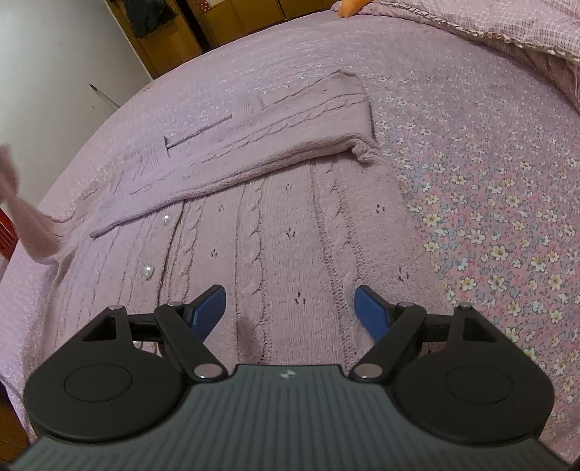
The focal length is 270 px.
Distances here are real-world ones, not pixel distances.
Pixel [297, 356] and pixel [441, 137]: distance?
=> Approximately 22.6 cm
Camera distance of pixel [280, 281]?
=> Approximately 18.1 cm
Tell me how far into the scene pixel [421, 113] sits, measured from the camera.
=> Approximately 25.1 cm
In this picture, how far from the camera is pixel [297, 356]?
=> Approximately 14.4 cm
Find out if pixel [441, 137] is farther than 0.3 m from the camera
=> Nope
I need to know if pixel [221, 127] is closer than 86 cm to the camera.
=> Yep
